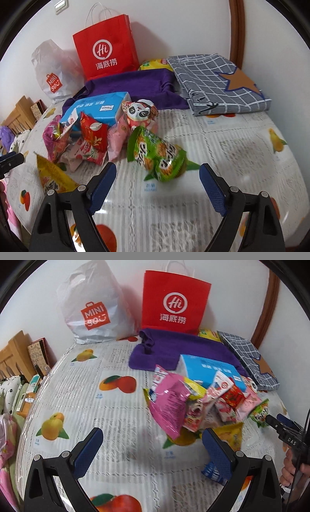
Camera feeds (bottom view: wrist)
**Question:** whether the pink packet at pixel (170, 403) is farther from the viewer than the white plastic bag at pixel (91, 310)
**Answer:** No

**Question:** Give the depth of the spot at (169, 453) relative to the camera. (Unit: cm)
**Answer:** 16.3 cm.

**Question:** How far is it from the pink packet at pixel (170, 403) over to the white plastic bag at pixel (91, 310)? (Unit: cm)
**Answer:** It comes to 37.8 cm.

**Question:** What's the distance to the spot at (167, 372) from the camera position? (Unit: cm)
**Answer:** I'd say 20.4 cm.

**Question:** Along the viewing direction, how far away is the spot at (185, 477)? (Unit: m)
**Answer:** Around 0.142 m.

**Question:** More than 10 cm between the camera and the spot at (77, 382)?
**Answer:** Yes

